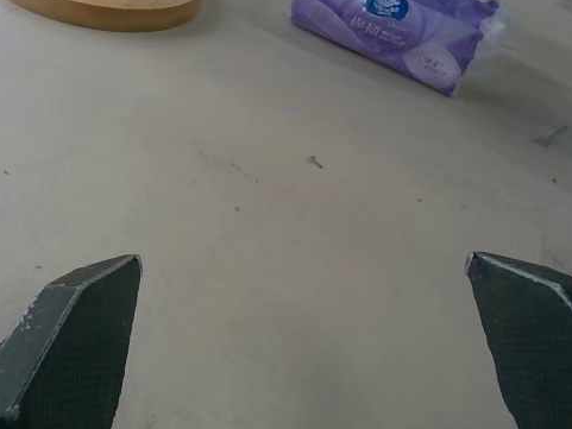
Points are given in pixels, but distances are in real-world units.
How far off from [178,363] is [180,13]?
0.694 ft

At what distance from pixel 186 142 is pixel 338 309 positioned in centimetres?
9.6

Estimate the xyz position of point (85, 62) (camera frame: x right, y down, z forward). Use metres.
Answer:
(-0.095, -0.073, 0.221)

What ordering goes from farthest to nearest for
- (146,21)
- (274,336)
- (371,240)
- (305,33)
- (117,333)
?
(305,33), (146,21), (371,240), (274,336), (117,333)

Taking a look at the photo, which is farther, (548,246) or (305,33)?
(305,33)

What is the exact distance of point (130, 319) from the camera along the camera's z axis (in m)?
0.091

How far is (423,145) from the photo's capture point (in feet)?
0.831

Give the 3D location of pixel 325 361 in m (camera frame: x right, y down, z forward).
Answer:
(0.012, 0.044, 0.139)

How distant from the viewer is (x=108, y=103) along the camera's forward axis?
202mm

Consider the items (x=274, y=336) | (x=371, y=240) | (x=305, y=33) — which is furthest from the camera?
(x=305, y=33)

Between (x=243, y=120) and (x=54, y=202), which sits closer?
(x=54, y=202)

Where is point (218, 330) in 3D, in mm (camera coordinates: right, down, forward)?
(-20, 35, 137)

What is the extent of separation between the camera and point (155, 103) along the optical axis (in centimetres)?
21.2

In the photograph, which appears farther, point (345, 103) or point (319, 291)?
point (345, 103)

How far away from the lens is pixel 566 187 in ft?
0.863

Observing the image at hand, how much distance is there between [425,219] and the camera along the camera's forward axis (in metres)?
0.204

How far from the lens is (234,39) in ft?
0.927

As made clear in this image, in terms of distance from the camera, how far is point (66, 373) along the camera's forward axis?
6.3cm

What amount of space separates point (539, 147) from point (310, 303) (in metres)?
0.209

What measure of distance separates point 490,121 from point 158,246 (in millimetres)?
232

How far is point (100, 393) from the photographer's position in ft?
0.237

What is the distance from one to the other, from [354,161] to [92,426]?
0.175m

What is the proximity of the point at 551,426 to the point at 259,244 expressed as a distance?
11.1 centimetres
